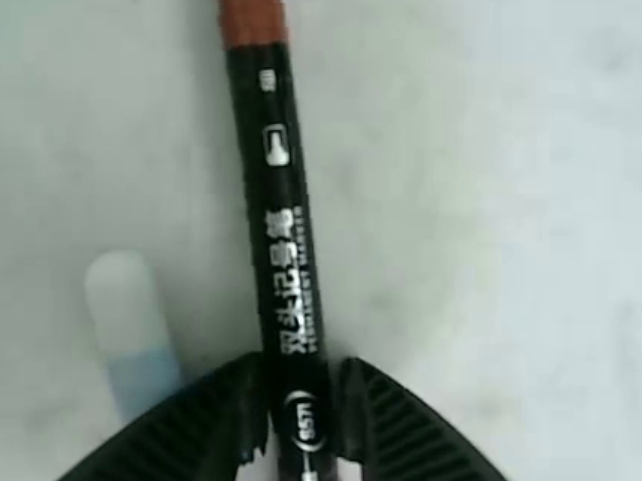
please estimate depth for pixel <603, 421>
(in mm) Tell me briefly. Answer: Somewhere near 141 millimeters.
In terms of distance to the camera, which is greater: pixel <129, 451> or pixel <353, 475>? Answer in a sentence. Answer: Pixel <353, 475> is further.
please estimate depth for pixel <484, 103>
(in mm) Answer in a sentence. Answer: Pixel <484, 103> sits about 125 millimeters away.
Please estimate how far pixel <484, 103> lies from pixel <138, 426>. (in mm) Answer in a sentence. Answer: They're about 82 millimeters apart.
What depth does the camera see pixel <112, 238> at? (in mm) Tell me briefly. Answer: 118 millimeters or so.
